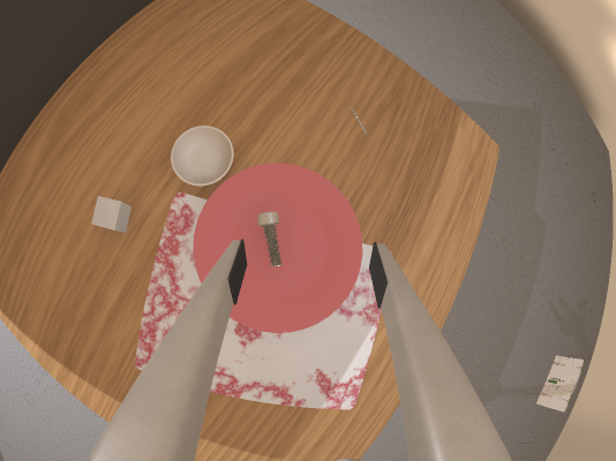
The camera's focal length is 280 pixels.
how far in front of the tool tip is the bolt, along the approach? About 21.9 centimeters
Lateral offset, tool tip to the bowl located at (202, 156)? Left by 17.5 centimeters
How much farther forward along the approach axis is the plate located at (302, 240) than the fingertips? About 24.3 centimeters
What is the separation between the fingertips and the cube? About 34.5 centimeters
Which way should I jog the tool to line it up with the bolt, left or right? Left
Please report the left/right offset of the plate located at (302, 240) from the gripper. Left by 1.1 centimeters
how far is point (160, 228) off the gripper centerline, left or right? Left by 23.0 centimeters
